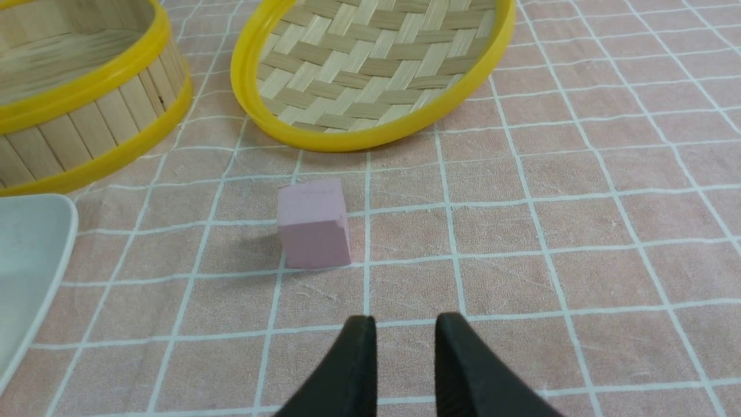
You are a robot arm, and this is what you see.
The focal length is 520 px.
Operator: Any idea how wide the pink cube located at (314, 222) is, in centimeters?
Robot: 3.5 cm
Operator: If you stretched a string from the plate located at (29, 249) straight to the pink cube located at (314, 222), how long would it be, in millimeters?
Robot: 179 mm
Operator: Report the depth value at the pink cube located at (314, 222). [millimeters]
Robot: 265 mm
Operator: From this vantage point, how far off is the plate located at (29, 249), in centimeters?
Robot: 30.9 cm
